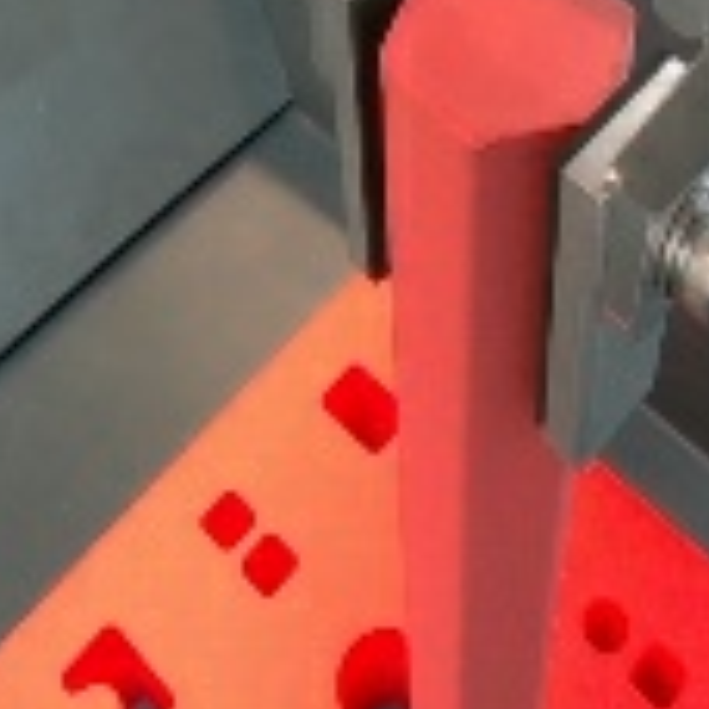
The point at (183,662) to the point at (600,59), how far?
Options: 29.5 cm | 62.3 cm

29.5 cm

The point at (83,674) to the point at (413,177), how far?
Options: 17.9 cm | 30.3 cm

30.3 cm

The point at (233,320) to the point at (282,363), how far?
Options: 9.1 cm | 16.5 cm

9.1 cm

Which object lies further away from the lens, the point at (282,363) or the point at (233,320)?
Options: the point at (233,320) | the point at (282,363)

the point at (233,320)

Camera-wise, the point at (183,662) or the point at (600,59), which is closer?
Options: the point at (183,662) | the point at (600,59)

the point at (600,59)

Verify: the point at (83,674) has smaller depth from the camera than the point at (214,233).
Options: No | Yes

Yes

